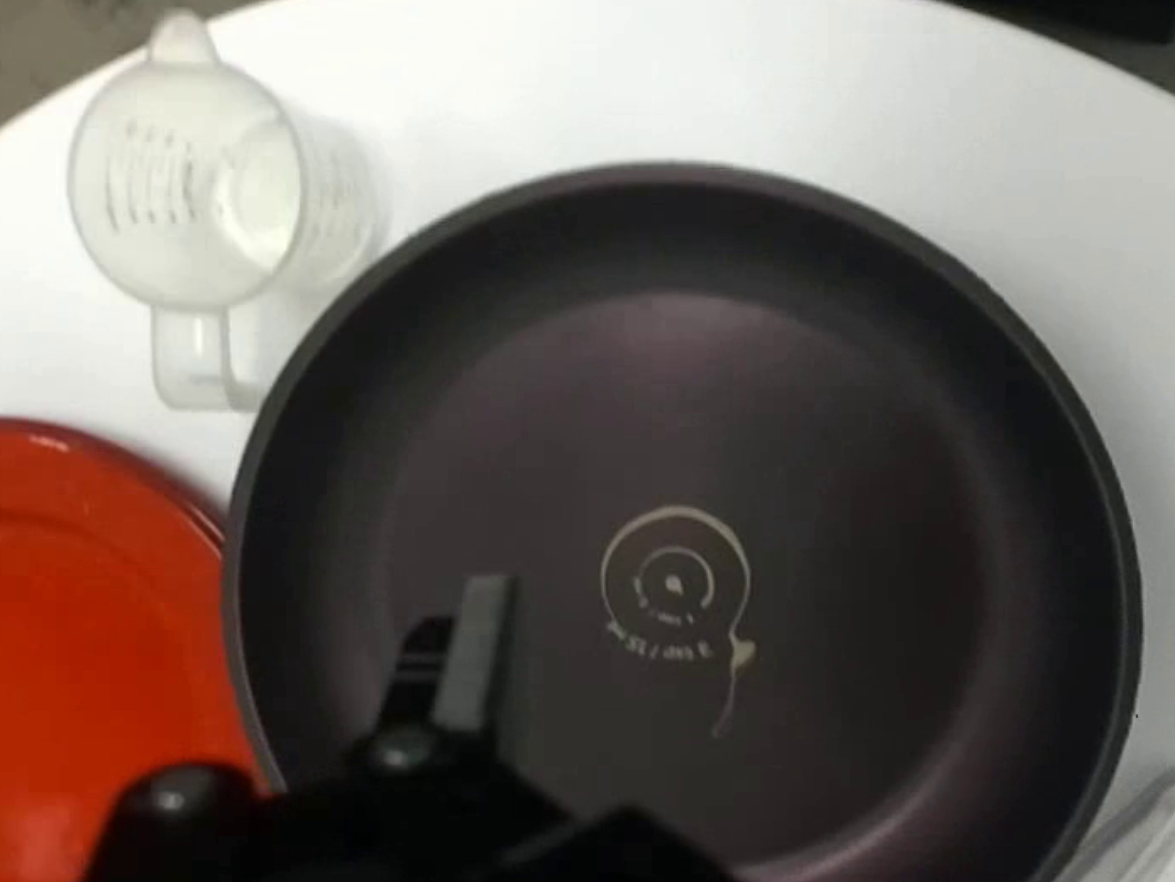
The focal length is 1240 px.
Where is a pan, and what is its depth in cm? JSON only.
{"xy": [673, 398], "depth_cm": 46.3}
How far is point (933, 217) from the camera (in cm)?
44.7
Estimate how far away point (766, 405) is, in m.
0.457
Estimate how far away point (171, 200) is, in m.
0.437
